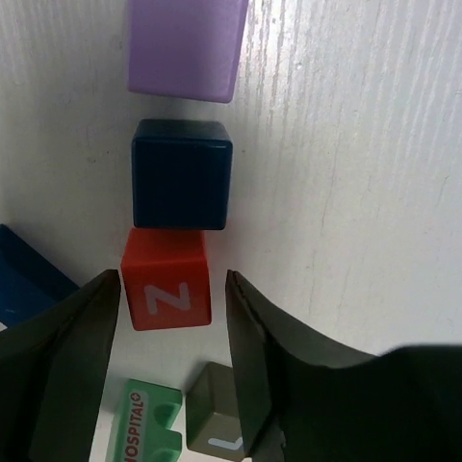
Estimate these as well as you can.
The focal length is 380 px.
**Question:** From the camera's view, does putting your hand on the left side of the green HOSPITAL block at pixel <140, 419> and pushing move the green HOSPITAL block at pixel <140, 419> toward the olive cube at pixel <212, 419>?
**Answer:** Yes.

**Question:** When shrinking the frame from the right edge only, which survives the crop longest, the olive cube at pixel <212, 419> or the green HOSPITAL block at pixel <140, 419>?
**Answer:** The green HOSPITAL block.

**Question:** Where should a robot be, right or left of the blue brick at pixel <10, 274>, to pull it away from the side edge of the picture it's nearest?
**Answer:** Right.

